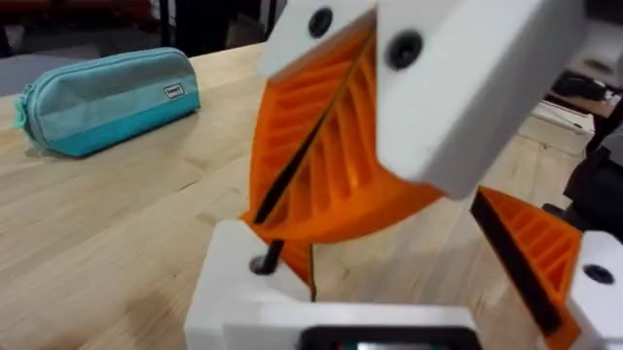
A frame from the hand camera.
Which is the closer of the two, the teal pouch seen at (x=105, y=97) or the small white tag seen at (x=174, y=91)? the teal pouch
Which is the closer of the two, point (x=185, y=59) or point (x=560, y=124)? point (x=185, y=59)
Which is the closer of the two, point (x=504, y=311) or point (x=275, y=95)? point (x=275, y=95)
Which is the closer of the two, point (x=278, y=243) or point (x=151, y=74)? point (x=278, y=243)
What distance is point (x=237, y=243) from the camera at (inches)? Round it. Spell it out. five inches
